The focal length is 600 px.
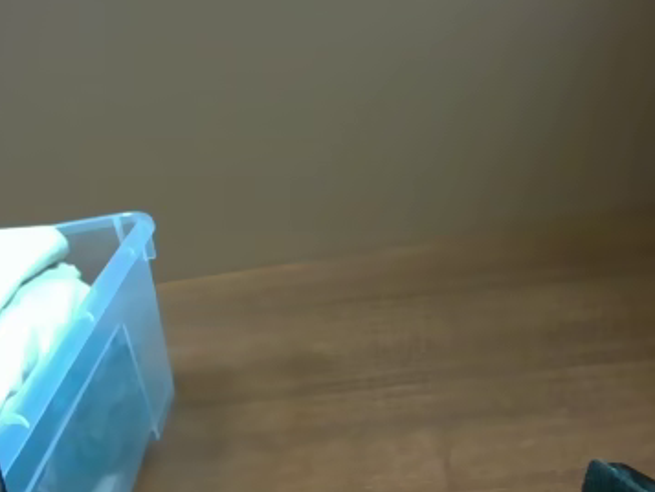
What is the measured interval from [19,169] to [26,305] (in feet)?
0.99

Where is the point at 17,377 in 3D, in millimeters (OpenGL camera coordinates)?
(-154, -65, -288)

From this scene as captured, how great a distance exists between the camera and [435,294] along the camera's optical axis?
52.5cm

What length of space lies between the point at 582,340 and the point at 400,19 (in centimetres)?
30.9

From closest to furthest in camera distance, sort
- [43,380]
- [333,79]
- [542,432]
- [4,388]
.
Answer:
1. [43,380]
2. [4,388]
3. [542,432]
4. [333,79]

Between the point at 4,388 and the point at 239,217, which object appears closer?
the point at 4,388

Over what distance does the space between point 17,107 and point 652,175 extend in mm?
619

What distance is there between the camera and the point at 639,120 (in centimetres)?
57.9

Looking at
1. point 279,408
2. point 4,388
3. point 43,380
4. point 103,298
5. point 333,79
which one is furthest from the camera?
point 333,79

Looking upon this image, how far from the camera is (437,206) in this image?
0.61 m

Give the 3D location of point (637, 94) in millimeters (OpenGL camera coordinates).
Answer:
(290, 141, -569)

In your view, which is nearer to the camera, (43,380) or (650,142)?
(43,380)

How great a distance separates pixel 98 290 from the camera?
1.045 feet

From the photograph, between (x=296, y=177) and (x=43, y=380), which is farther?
(x=296, y=177)

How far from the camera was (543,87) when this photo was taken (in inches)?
22.16

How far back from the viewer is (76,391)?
0.27 metres

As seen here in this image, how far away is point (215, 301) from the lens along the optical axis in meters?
0.58

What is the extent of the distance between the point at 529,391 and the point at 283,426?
163 millimetres

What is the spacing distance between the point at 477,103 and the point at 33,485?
0.48m

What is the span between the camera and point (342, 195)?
600mm

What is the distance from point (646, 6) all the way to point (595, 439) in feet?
1.30

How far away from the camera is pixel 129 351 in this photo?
0.36 meters

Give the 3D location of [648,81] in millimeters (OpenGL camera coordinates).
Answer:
(297, 152, -565)
